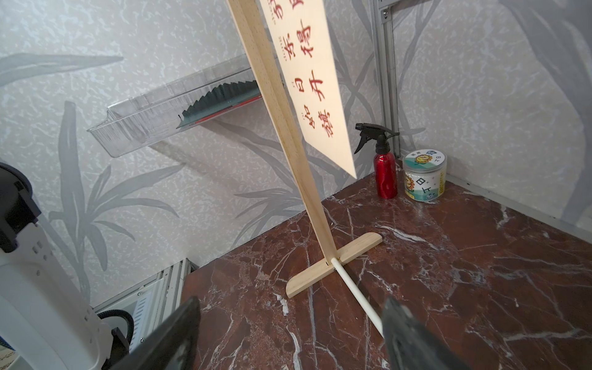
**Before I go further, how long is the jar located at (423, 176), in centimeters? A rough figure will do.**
11 centimeters

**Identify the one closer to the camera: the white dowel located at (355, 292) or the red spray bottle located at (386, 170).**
The white dowel

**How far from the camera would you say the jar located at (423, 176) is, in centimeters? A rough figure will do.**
45 centimeters

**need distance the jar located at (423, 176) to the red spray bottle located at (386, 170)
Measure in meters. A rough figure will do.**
0.08 meters

